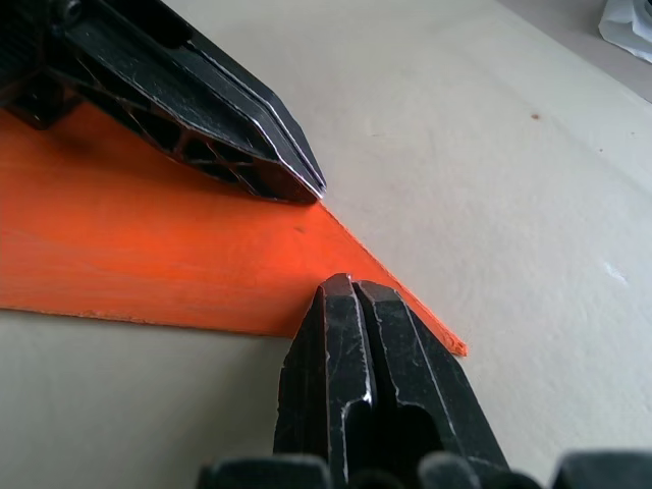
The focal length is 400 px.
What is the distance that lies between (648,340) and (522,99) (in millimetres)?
102

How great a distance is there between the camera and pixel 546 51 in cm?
18.5

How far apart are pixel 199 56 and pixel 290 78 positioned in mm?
57

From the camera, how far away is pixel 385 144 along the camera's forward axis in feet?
0.46

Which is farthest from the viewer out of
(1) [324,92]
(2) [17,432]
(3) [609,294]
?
(1) [324,92]

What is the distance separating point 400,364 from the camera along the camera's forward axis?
0.06 meters

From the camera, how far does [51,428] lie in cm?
8.3

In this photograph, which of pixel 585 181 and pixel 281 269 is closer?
pixel 281 269

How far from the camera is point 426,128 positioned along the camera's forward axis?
0.479 ft

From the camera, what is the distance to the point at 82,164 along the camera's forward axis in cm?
11.3

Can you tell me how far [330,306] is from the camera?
0.08 metres

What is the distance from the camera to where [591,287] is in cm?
11.7

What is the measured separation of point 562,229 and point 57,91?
159 mm

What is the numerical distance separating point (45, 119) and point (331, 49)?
0.348ft

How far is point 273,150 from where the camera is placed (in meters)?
0.10

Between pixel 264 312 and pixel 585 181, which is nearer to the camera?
pixel 264 312

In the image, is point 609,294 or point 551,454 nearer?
point 551,454

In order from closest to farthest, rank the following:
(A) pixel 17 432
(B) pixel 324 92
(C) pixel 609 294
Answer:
(A) pixel 17 432 → (C) pixel 609 294 → (B) pixel 324 92

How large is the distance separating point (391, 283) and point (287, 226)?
0.03 m

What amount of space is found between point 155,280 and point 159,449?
0.04 meters

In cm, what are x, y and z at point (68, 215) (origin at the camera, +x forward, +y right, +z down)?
(10.5, -6.9, -0.7)

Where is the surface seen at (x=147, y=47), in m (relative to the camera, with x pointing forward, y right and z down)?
(0.094, -0.043, -0.046)

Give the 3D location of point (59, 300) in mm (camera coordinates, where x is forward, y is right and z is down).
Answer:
(94, -64, 14)
